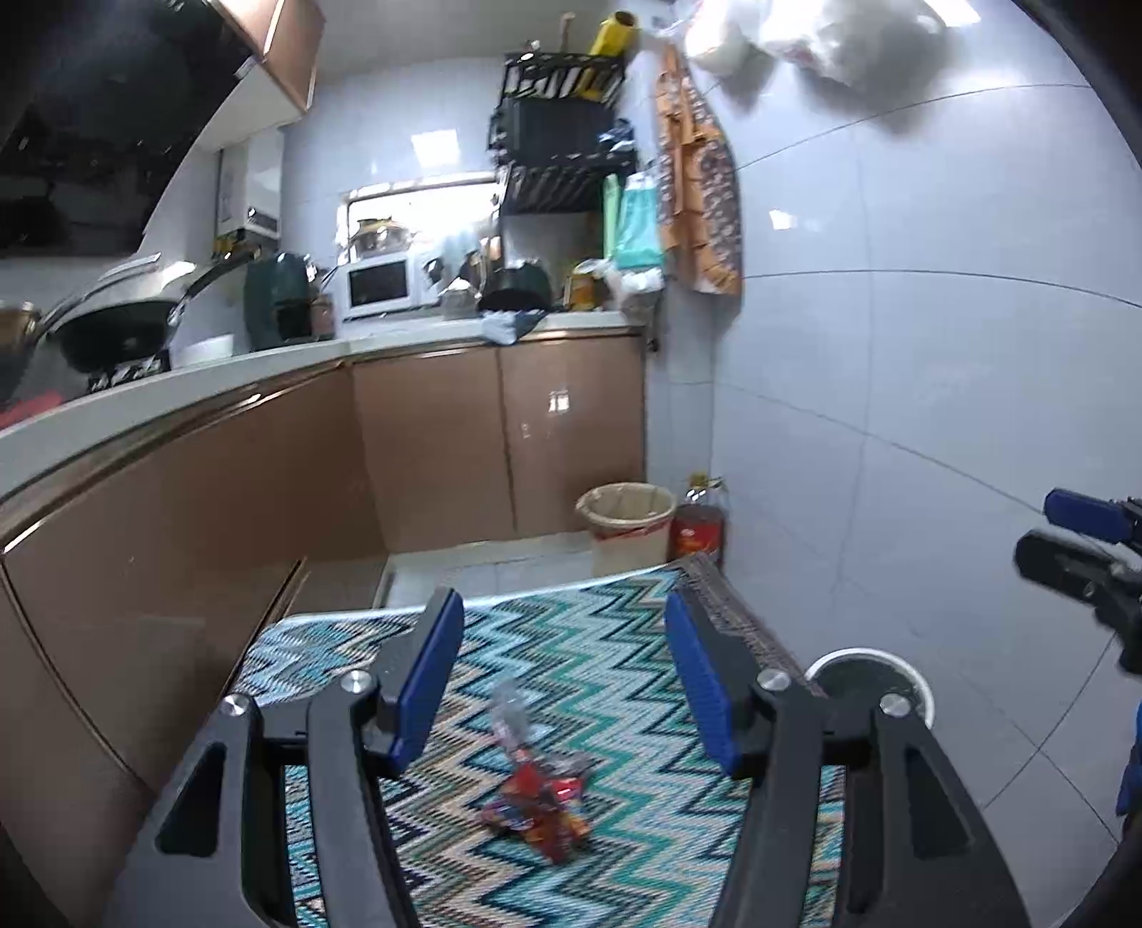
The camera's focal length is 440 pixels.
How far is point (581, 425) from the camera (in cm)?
138.7
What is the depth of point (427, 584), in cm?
137.9
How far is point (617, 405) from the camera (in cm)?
138.8
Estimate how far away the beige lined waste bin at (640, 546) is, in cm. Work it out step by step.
Physical size ≈ 22.5 cm
Opposite edges: (592, 533), (673, 516)
Apparent size = √((673 − 592)² + (533 − 516)²) = 83 px
Depth = focal length × physical size / apparent size = 440 × 22.5 / 83 = 119.3 cm
